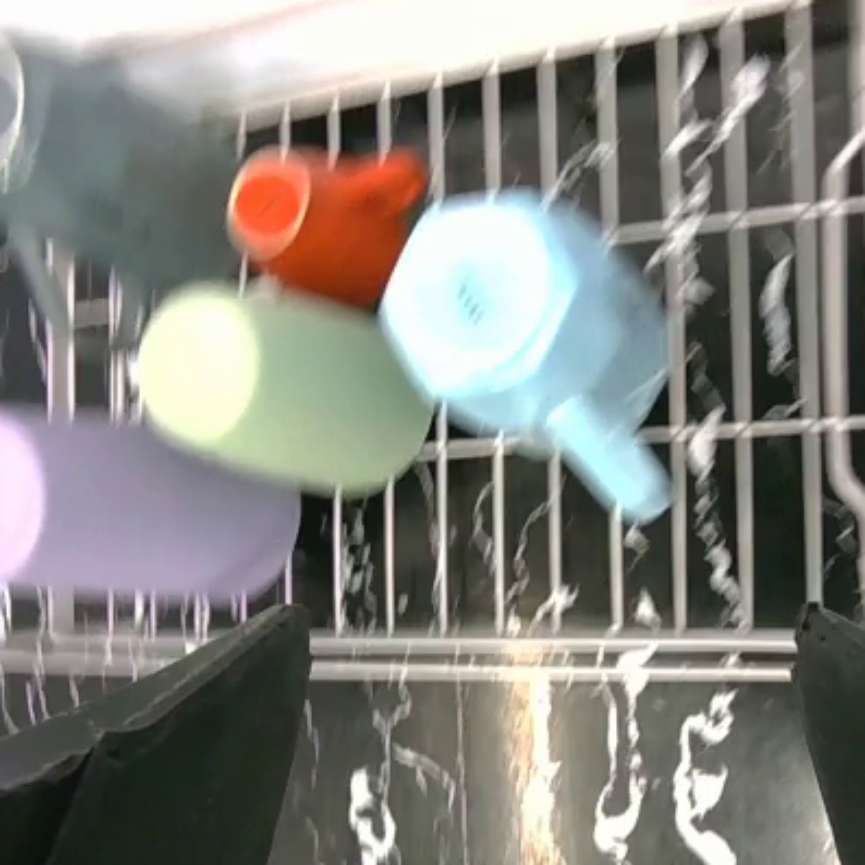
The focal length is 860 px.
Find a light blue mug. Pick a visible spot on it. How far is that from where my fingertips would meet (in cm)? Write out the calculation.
Where the fingertips would meet: at (545, 628), depth ≈ 14.9 cm
Light blue mug: at (519, 321), depth ≈ 24.8 cm
Ahead = object depth − fingertip depth = 24.8 − 14.9 = 9.9 cm
Right of the fingertips ≈ -0.9 cm
Down from the fingertips ≈ -7.6 cm
Straight-line distance = √(ahead² + right² + down²) = √(9.9² + (-0.9)² + (-7.6)²) = 12.5 cm
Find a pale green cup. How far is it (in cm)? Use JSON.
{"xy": [277, 386], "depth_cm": 28.9}
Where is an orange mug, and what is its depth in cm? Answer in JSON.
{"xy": [317, 223], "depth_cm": 33.9}
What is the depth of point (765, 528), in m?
0.378
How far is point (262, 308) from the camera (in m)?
0.295
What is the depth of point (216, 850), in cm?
11.0
